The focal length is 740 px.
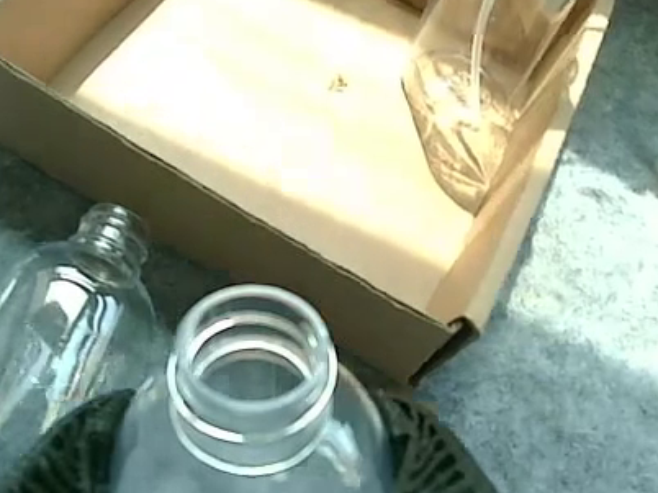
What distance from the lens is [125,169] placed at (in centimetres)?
19.3

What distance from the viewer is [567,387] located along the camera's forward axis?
8.94 inches

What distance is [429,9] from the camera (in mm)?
257

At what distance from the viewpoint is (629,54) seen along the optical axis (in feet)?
1.043

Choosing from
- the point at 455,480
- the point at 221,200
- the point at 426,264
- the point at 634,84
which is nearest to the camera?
the point at 455,480

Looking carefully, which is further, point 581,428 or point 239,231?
point 581,428

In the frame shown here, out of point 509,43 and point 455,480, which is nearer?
point 455,480

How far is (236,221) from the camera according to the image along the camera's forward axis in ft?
0.608

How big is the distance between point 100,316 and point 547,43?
16.9cm

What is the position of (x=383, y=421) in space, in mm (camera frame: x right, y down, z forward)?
(9, 27, 115)

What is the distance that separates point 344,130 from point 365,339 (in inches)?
3.38

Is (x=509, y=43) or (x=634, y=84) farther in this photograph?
(x=634, y=84)

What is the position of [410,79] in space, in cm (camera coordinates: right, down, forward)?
(2.9, -6.1, 27.5)

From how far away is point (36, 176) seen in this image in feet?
0.712

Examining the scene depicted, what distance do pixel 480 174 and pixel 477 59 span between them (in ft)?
0.127

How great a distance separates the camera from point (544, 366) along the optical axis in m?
0.229

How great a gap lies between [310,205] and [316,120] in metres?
0.036

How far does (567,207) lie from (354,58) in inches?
3.65

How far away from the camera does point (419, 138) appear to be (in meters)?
0.263

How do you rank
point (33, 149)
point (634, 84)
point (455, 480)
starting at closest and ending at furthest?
point (455, 480) < point (33, 149) < point (634, 84)

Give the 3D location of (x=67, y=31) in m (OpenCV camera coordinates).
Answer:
(-0.081, -0.067, 0.228)

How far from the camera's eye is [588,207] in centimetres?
26.8

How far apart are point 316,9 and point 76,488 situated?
0.737 ft
